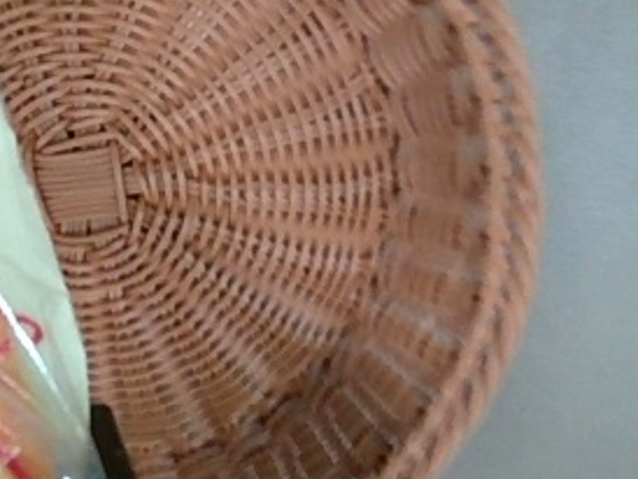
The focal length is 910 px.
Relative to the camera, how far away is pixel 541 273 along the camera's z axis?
1.152 ft

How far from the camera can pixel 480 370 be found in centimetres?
29.9

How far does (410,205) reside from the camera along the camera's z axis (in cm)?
31.9

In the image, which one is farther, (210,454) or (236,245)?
(210,454)

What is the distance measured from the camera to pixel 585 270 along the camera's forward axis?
0.351 m

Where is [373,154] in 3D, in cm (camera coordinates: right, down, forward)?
(1.8, -3.0, 32.0)

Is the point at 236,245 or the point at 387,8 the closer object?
the point at 387,8

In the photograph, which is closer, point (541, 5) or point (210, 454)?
point (541, 5)

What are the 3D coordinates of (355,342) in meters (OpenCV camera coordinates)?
(0.012, 0.037, 0.336)

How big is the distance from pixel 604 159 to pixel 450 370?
0.332 feet

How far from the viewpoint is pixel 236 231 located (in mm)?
321

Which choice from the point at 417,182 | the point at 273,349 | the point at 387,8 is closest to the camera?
the point at 387,8

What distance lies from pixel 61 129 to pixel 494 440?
0.205 m

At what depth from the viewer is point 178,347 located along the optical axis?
1.100ft

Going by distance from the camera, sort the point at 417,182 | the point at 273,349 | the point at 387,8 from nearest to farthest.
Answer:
the point at 387,8
the point at 417,182
the point at 273,349

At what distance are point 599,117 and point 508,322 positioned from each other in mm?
91

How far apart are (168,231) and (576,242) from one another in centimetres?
14.9

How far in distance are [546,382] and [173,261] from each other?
0.150 meters

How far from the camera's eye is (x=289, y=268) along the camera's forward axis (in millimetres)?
326

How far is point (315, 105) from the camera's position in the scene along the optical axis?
30.9cm

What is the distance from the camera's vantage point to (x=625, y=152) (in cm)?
33.8

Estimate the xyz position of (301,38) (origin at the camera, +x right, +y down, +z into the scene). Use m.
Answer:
(-0.006, -0.068, 0.303)

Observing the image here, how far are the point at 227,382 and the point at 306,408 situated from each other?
31mm
